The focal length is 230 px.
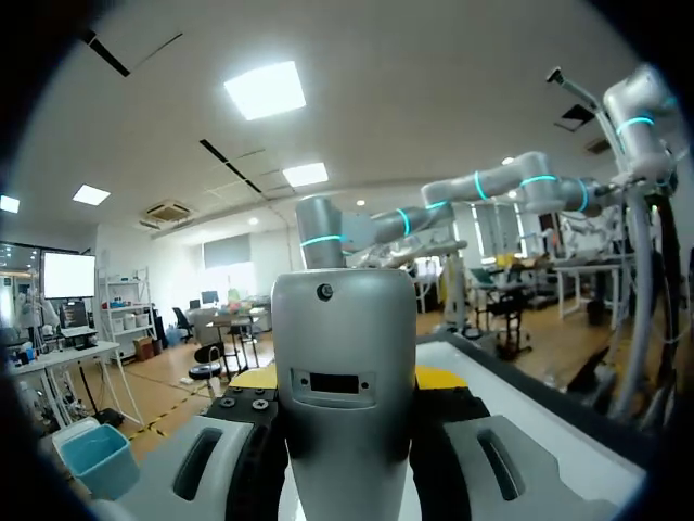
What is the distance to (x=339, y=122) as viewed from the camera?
2.10m

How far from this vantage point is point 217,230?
4.45 m

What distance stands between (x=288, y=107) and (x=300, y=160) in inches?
44.67

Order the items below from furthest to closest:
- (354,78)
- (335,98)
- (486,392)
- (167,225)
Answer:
(167,225) → (335,98) → (354,78) → (486,392)

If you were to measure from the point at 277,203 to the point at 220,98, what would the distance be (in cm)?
270.0

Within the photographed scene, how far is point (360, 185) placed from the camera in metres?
3.94

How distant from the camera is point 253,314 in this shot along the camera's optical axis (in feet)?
7.39

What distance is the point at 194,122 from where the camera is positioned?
1449 millimetres

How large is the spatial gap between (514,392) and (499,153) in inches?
153.76

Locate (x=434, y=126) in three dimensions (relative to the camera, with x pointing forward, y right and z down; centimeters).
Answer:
(226.3, 98.5, -171.5)

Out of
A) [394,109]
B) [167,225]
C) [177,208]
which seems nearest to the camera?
[394,109]

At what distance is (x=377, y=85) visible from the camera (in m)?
1.57

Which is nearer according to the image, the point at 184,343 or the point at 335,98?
the point at 335,98

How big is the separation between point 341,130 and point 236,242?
3.74m

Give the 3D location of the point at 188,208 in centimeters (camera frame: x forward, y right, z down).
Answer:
(327.8, -296.9, -107.9)

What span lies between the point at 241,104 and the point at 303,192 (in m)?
2.49

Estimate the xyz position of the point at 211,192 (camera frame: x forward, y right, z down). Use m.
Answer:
(3.009, -2.225, -1.204)

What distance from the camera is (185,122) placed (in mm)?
1390

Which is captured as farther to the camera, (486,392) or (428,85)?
(428,85)

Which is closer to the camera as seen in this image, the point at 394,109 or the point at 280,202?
the point at 394,109

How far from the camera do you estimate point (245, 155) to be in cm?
234.7

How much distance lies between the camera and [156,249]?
3.78 m

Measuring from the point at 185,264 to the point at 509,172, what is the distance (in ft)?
20.33
